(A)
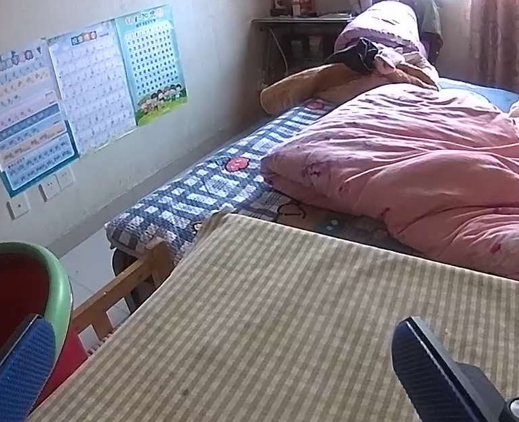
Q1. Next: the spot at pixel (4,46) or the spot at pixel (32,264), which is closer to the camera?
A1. Looks like the spot at pixel (32,264).

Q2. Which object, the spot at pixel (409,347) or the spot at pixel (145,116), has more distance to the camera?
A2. The spot at pixel (145,116), I'd say.

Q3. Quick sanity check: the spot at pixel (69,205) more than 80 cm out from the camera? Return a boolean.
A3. true

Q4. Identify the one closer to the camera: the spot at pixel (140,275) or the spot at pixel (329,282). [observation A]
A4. The spot at pixel (329,282), by the look of it.

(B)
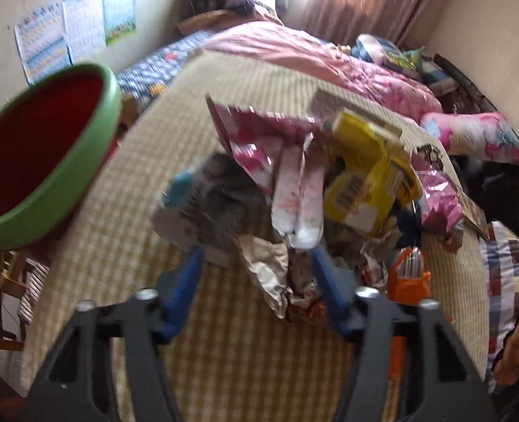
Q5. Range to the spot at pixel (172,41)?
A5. About 194.9 cm.

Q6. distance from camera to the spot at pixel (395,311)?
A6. I'd estimate 6.6 cm.

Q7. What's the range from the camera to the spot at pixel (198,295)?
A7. About 14.5 cm from the camera.

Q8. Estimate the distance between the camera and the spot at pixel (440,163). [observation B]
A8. Around 26.0 cm.

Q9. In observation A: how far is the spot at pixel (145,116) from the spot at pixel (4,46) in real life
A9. Around 88.1 cm.

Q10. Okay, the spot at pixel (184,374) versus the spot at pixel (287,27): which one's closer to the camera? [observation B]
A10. Closer: the spot at pixel (184,374)

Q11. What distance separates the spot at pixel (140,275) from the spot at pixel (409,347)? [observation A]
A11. The distance is about 90.1 cm.

